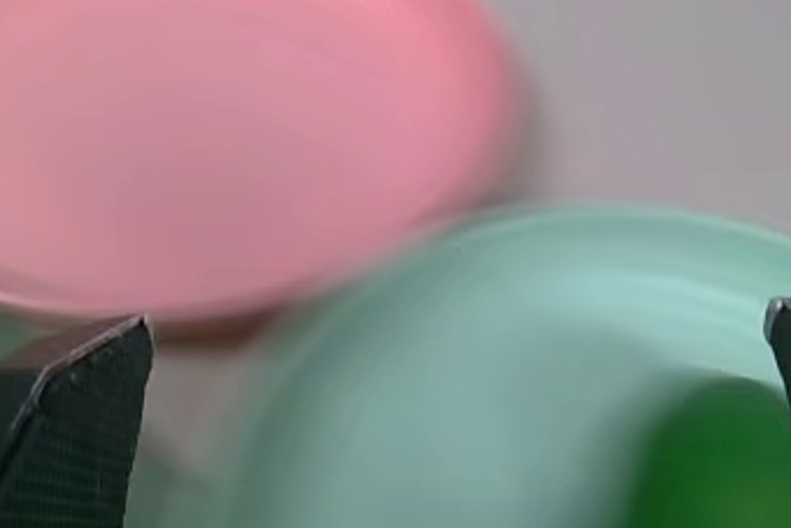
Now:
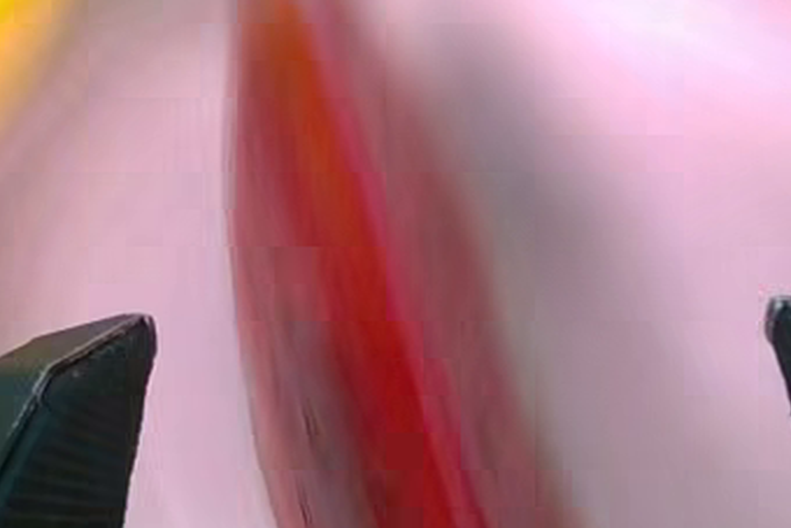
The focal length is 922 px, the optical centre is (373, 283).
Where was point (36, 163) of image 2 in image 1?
out of view
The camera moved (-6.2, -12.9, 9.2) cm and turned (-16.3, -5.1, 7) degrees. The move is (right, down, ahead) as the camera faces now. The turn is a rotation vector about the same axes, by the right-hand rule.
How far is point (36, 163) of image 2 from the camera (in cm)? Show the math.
Match in image 1: out of view, so can't triangulate
Depth ≈ 18.1 cm
